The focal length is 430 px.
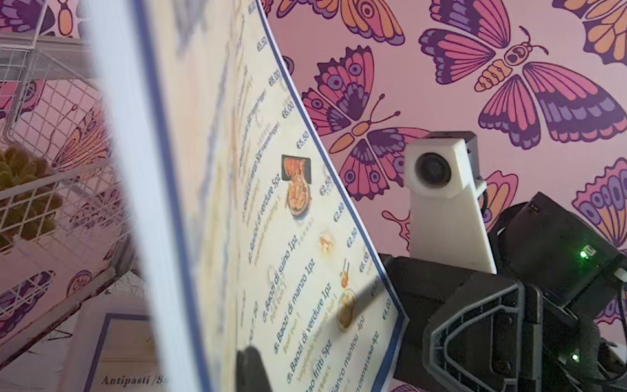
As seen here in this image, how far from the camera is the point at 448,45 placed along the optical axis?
2.218 feet

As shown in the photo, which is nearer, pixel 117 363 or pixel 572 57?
pixel 117 363

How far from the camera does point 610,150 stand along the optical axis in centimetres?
68.0

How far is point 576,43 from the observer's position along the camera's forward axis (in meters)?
0.654

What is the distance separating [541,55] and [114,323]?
64.5 centimetres

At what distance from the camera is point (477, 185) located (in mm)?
301

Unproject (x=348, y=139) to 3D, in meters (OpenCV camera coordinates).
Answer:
(0.052, -0.090, 0.729)

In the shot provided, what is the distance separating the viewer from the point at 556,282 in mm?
344

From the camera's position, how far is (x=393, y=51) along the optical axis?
688 mm

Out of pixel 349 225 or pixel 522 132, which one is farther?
pixel 522 132

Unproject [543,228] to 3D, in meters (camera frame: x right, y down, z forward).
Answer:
(0.160, 0.017, 0.351)

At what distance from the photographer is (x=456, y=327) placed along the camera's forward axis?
24.0cm

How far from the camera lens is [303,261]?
19.4 centimetres

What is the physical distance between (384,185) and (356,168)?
4.9 cm

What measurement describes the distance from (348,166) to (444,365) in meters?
0.521

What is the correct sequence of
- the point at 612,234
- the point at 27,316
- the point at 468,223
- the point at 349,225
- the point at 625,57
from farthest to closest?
the point at 612,234 → the point at 625,57 → the point at 27,316 → the point at 468,223 → the point at 349,225

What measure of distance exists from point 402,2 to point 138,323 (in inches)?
22.55

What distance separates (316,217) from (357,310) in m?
0.058

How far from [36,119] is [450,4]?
1.921 ft

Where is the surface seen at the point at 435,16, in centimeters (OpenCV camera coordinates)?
(18.1, -25.7, 66.8)

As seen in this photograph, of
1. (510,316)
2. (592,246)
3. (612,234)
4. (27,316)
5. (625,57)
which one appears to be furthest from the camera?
(612,234)

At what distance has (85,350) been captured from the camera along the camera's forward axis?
29.8cm

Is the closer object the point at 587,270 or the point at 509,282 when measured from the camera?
the point at 509,282
